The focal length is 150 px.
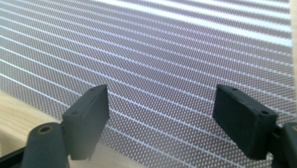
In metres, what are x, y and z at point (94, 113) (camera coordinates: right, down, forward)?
(-0.027, 0.015, 0.077)

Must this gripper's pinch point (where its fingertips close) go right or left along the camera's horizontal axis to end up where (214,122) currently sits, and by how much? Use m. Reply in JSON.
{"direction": "right", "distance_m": 0.041}

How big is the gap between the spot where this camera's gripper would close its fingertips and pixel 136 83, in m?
0.031

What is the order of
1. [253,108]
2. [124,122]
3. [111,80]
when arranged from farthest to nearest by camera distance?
[111,80] → [124,122] → [253,108]

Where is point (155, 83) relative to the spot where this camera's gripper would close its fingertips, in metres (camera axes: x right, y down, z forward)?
(-0.002, -0.006, 0.023)

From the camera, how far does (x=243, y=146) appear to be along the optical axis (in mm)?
72

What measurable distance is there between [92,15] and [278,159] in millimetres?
213

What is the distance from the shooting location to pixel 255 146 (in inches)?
2.63

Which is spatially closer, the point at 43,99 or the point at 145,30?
the point at 43,99

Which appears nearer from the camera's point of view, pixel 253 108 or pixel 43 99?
pixel 253 108

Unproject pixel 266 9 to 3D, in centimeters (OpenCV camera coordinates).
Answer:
(14.2, -8.9, 18.2)

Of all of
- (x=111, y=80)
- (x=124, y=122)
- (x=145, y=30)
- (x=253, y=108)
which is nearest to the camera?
(x=253, y=108)

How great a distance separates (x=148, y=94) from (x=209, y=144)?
6.0 centimetres

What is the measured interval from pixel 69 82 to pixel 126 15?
10.6 centimetres

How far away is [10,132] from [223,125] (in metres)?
0.156

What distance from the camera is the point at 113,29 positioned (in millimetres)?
175

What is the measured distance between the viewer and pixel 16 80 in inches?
5.65

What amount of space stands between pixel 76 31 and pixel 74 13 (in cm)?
3.7

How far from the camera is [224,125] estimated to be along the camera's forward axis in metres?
0.086

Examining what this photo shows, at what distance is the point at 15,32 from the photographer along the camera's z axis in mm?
181

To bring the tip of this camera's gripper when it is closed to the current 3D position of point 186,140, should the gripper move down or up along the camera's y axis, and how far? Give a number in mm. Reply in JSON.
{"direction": "down", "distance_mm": 35}

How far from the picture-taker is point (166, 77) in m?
0.138

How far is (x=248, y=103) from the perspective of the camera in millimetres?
71

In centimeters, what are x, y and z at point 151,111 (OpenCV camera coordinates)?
(0.2, 2.3, 12.2)

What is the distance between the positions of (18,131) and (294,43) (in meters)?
0.263

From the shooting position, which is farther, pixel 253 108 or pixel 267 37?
pixel 267 37

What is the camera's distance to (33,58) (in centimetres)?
15.8
